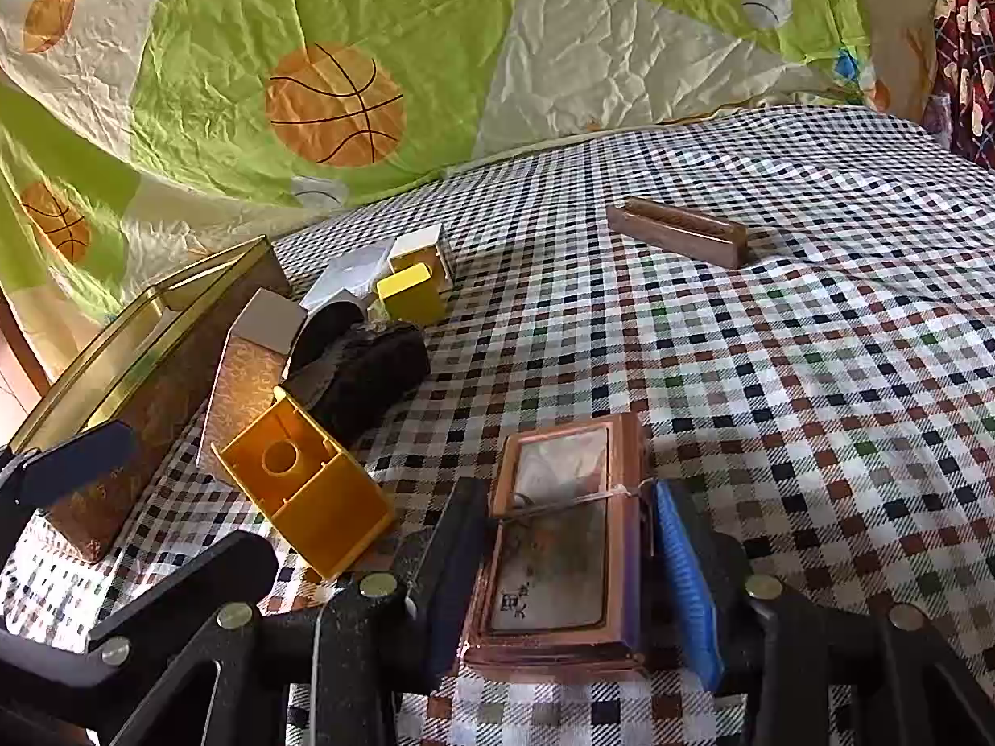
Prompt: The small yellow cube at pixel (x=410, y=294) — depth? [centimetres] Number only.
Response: 24.4

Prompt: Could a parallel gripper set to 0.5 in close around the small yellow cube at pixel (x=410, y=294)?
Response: No.

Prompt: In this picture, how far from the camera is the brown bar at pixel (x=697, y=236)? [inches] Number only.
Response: 9.5

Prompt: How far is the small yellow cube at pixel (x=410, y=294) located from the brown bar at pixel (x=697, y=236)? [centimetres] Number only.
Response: 14.9

